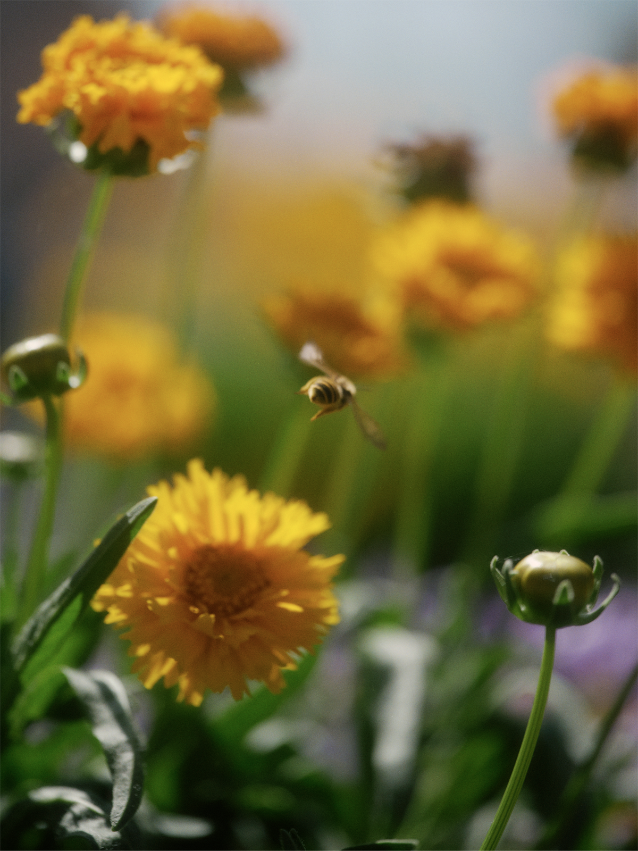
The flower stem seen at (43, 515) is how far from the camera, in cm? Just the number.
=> 30.7
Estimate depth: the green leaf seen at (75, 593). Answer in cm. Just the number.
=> 27.9
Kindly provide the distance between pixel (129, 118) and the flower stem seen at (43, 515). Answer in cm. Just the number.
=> 9.2
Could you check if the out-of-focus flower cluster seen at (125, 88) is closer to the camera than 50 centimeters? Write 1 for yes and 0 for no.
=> 1
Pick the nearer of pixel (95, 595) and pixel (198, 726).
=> pixel (95, 595)
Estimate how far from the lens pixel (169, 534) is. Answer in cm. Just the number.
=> 27.7
